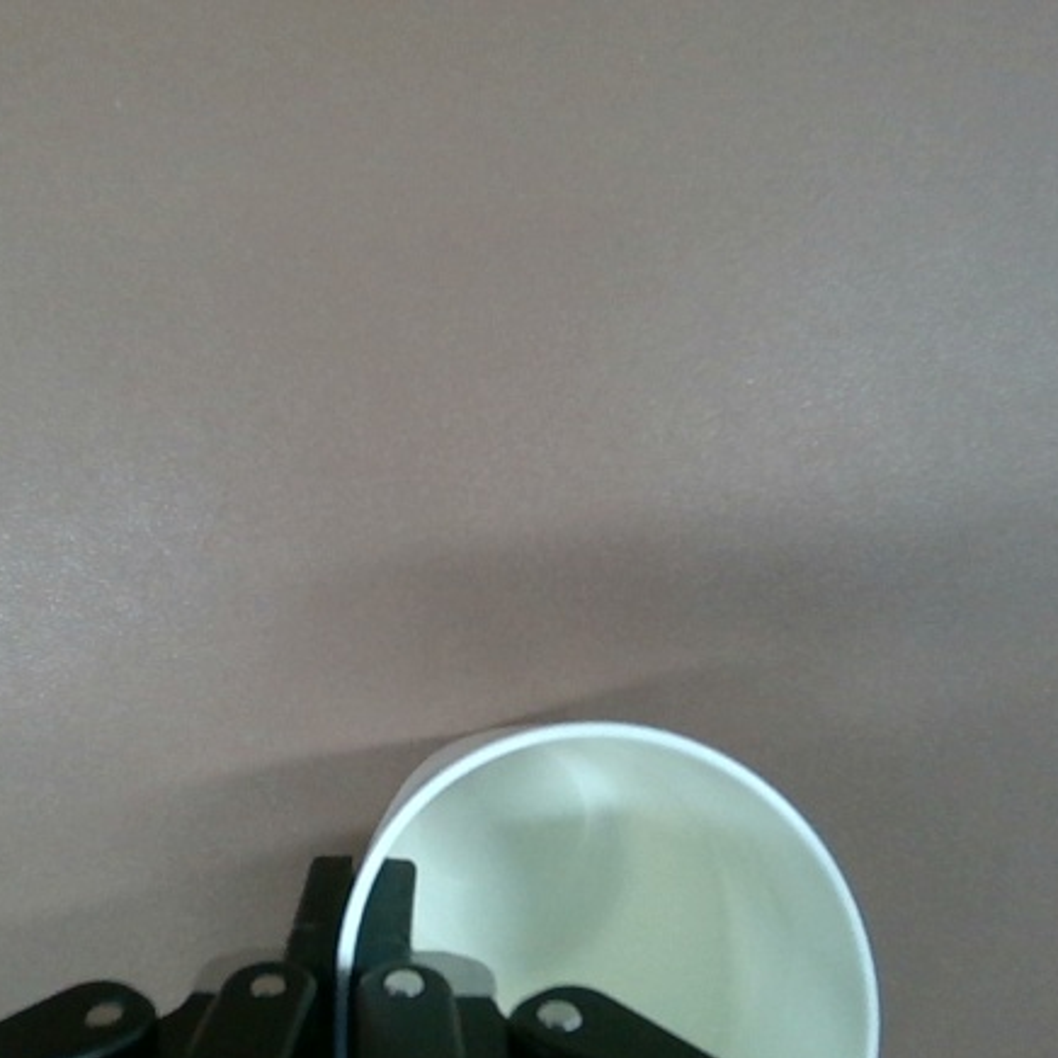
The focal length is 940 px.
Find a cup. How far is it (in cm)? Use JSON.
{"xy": [617, 860], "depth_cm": 19.5}
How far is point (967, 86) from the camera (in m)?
0.21
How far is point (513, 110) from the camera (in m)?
0.21
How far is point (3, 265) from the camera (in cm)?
20.1
